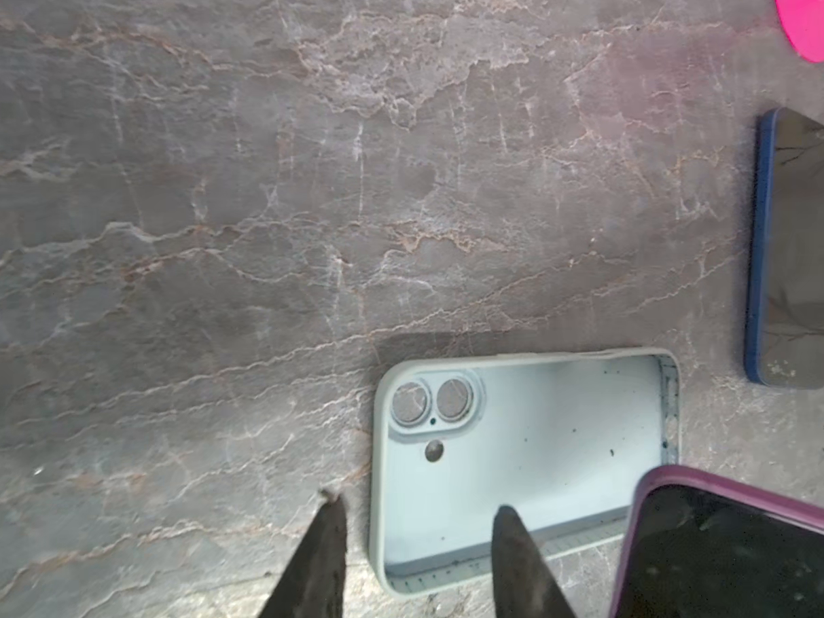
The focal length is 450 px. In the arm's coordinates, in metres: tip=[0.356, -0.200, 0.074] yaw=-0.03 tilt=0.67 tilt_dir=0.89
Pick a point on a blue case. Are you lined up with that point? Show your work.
Blue case: pixel (522, 462)
Spot straight below the gripper: (330, 437)
Gap right in the picture ≈ 0.080 m
Gap up in the picture ≈ -0.020 m
Picture right, in the arm's axes = (cos(yaw), sin(yaw)) = (cos(-0.03), sin(-0.03)) = (1.000, -0.030)
Picture up, in the arm's axes = (-sin(yaw), cos(yaw)) = (0.030, 1.000)
Move = gap right × picture right + gap up × picture up = 0.080 × (1.000, -0.030) + (-0.020) × (0.030, 1.000) = (0.079, -0.022) m
New position = tip + move = (0.356, -0.200) + (0.079, -0.022) = (0.435, -0.222) m
Distance to move = √(0.079² + (-0.022)²) = 0.082 m
Lined up (within 0.02 m)? 0.082 ≥ 0.02, so no
